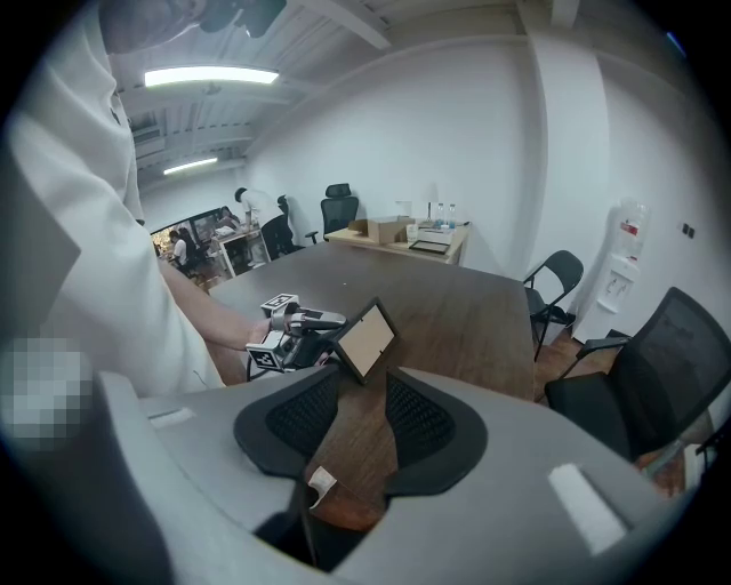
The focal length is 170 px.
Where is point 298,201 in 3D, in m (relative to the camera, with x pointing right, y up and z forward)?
(-1.051, 1.357, 2.433)

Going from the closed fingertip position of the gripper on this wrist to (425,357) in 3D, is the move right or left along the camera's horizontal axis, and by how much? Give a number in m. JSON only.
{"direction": "right", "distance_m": 0.123}

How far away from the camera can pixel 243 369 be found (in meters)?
0.30

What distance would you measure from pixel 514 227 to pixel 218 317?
1.78 meters

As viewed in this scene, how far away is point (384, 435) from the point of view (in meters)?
0.20

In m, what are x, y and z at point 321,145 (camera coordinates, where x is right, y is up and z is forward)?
(-0.549, 1.761, 1.738)

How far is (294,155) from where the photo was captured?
6.789 feet

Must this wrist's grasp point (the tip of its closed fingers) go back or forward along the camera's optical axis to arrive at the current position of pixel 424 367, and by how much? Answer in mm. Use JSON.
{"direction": "forward", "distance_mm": 191}

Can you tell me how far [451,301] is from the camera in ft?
1.53

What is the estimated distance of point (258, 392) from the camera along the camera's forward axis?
6.6 cm

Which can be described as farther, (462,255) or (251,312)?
(462,255)

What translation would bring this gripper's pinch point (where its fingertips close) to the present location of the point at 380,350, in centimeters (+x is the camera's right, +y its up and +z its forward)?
(3.5, -6.5, 21.5)

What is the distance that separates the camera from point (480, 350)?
0.31 meters

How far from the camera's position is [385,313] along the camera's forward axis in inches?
13.90

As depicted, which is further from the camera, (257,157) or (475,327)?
(257,157)

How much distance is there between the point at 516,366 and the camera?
25.8cm

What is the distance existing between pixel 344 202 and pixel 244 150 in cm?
339.3

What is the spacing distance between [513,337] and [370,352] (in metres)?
0.33

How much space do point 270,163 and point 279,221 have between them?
1.40 m

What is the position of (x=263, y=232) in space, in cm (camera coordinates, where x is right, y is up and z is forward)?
(-137.2, 75.0, 205.4)

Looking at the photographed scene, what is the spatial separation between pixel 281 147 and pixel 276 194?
2.702 feet

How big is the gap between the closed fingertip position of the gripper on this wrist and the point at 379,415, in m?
0.19

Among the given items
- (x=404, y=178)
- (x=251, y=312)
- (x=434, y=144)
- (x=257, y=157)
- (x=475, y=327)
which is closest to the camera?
(x=475, y=327)

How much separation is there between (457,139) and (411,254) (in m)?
1.16

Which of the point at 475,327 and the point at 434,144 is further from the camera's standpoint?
the point at 434,144

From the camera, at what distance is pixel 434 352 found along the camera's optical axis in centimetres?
32.3

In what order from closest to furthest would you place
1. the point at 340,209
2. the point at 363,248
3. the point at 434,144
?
1. the point at 363,248
2. the point at 434,144
3. the point at 340,209
